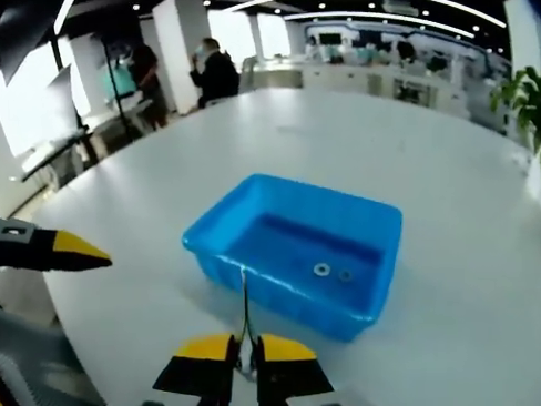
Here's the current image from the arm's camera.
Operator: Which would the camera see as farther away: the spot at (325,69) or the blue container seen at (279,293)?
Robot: spot at (325,69)
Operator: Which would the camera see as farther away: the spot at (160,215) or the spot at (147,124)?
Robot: spot at (147,124)
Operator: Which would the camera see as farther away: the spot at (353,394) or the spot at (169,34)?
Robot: spot at (169,34)
